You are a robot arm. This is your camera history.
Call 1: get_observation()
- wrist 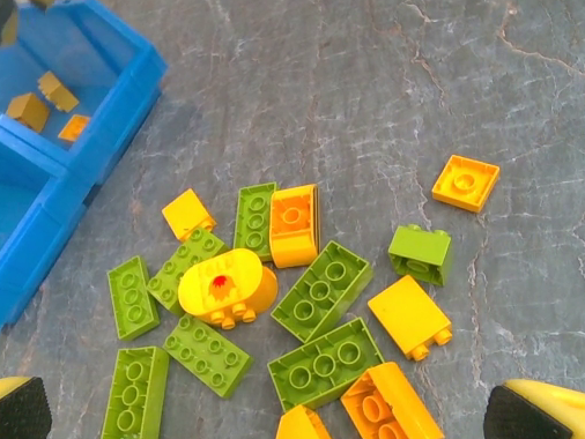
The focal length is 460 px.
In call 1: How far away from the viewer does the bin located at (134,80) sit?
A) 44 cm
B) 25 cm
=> A
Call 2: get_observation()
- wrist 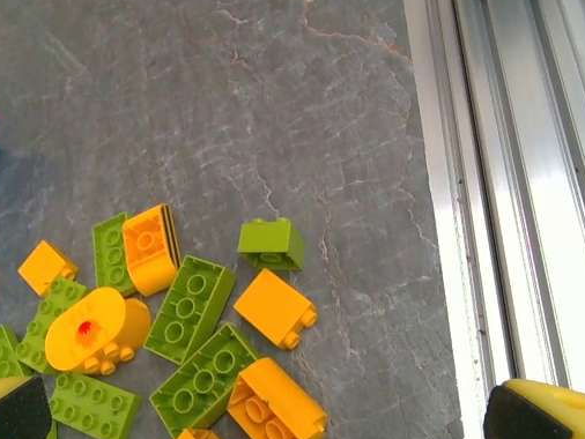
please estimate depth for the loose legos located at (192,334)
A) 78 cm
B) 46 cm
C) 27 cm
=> C
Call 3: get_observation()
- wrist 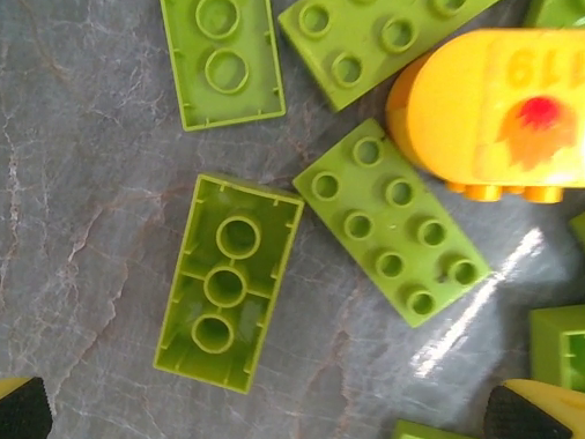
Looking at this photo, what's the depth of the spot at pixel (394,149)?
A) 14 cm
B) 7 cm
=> A
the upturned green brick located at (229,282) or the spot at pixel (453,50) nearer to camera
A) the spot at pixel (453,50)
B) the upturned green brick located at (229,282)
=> A
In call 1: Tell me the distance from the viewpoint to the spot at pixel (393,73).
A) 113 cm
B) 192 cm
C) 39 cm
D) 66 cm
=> C
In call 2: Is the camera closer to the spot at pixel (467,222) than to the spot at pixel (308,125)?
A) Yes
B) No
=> A
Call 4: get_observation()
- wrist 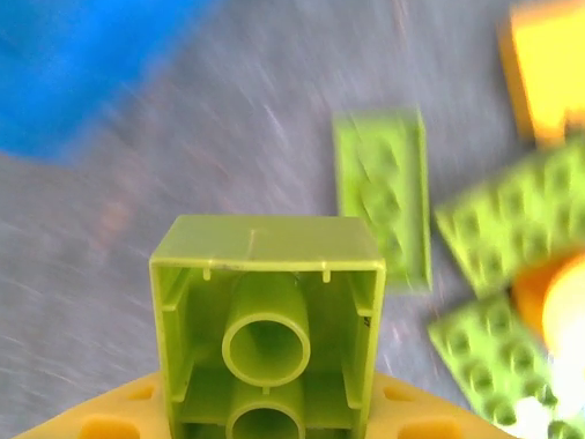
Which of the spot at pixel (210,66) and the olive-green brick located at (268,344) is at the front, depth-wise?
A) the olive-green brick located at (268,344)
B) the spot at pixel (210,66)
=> A
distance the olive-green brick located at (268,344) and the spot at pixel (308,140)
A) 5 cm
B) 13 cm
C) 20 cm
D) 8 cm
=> B
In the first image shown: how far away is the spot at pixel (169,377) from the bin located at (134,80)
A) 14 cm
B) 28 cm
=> B
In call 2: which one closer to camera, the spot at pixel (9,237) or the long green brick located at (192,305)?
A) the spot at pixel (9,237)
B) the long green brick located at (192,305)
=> B
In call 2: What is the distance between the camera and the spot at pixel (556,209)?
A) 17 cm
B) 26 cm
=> B
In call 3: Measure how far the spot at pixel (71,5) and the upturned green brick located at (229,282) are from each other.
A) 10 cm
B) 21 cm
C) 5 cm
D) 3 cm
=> A
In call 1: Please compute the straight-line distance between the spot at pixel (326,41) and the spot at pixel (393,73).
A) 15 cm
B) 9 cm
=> B
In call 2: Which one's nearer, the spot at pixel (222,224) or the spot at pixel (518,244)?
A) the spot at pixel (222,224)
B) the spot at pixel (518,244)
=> B
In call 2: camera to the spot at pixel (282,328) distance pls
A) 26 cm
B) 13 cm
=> A
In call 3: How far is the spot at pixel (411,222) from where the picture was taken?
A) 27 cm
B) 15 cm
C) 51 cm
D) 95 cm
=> B
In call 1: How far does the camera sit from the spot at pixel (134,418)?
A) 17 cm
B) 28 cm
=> B
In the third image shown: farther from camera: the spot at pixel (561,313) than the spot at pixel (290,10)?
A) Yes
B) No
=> A
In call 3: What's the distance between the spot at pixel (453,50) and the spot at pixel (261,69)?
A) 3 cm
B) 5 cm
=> B
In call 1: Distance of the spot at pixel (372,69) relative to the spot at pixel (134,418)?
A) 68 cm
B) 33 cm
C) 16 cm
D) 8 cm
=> B
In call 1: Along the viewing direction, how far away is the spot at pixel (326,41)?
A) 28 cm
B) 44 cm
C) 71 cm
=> B
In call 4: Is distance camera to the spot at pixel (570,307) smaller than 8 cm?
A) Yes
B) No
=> B
